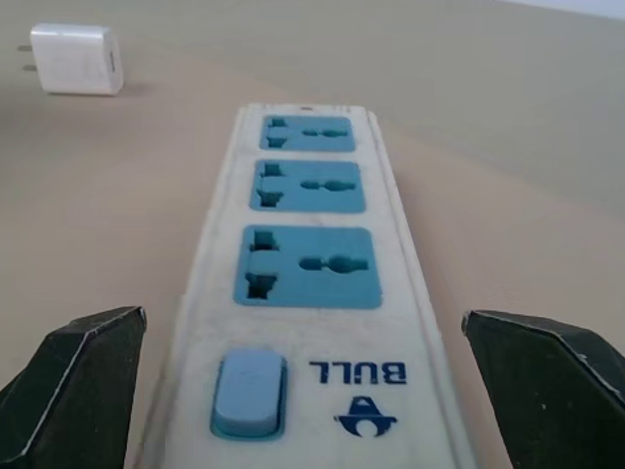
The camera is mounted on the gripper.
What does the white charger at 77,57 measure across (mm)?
approx. 49 mm

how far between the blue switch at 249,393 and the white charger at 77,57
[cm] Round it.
approx. 27 cm

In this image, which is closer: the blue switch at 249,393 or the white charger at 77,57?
the blue switch

